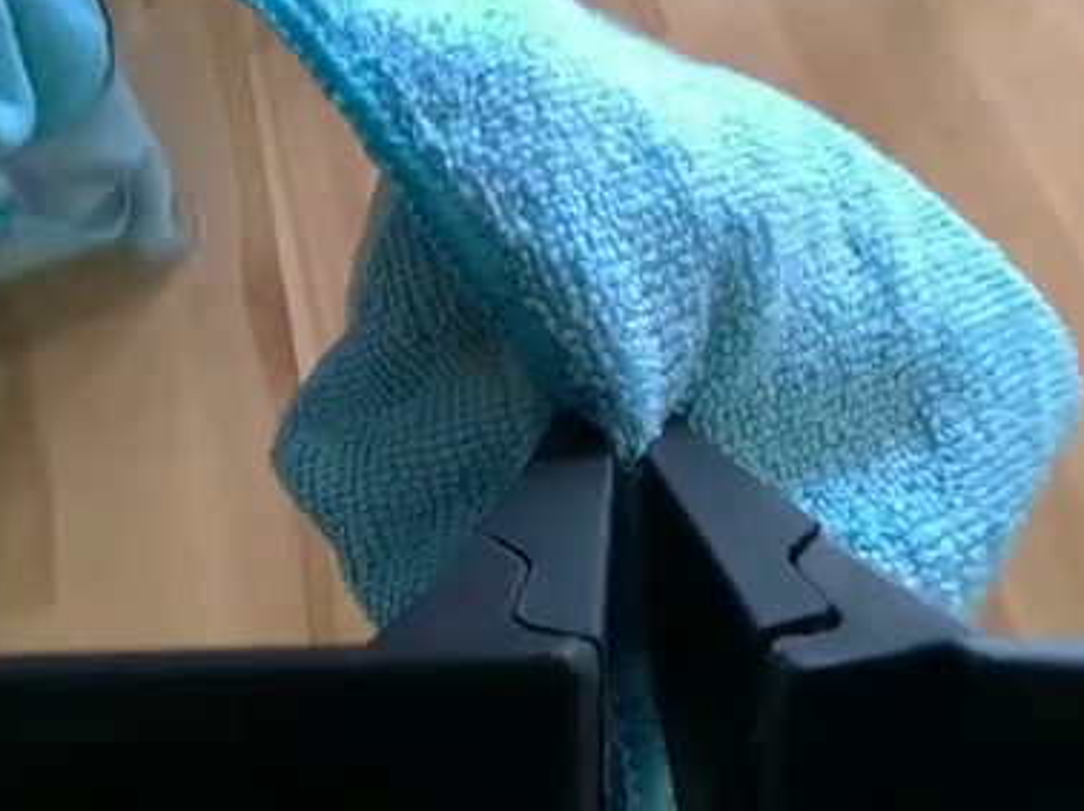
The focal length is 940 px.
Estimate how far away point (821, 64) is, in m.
0.413
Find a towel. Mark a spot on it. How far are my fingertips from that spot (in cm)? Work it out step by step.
Where the fingertips would meet: at (634, 455), depth ≈ 10.9 cm
Towel: at (658, 256), depth ≈ 10.6 cm
Ahead = object depth - fingertip depth = 10.6 - 10.9 = -0.3 cm
Right of the fingertips ≈ 0.2 cm
Down from the fingertips ≈ -2.3 cm
Distance = sqrt(ahead^2 + right^2 + down^2) = sqrt((-0.3)^2 + 0.2^2 + (-2.3)^2) = 2.3 cm
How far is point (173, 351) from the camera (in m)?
0.360
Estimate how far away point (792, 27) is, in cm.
42.3
